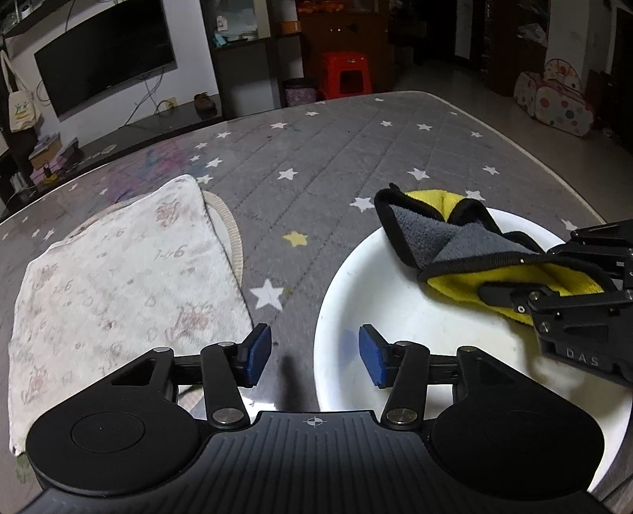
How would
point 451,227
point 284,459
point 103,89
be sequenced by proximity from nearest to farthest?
point 284,459
point 451,227
point 103,89

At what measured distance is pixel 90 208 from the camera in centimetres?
34.2

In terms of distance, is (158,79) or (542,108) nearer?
(158,79)

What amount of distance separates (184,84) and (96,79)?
27.91 inches

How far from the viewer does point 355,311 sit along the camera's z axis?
17.5cm

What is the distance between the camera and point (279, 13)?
1509 mm

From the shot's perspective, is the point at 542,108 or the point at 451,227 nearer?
the point at 451,227

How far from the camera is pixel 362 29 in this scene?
5.826ft

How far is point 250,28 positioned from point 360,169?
1719 mm

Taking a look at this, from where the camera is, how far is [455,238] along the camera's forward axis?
173 millimetres

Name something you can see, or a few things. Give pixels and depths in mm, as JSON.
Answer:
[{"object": "white bowl", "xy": [376, 308], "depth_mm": 187}, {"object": "round woven mat", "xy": [234, 233], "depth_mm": 271}, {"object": "white patterned towel", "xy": [119, 285], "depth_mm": 242}]

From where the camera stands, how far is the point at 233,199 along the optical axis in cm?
30.8

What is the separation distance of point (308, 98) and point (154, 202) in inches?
70.54

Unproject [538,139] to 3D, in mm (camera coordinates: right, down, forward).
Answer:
(1970, -1055, 1888)

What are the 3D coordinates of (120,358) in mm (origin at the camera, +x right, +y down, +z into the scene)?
(-155, 79, 189)

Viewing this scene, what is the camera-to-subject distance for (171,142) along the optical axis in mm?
447

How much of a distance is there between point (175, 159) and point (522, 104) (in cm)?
356.6

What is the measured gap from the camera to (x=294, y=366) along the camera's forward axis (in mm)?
182
